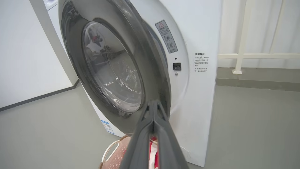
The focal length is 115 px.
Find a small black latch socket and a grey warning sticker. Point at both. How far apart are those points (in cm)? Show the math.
Small black latch socket: pixel (176, 66), depth ≈ 33.5 cm
Grey warning sticker: pixel (166, 36), depth ≈ 30.4 cm
Gap across the image ≈ 8.2 cm
Depth gap = 33.5 - 30.4 = 3.1 cm
Total distance = √(gap across the image² + depth gap²) = √(8.2² + 3.1²) = 8.8 cm
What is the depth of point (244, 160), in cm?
51.8
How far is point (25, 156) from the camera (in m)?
0.776
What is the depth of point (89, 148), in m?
0.743
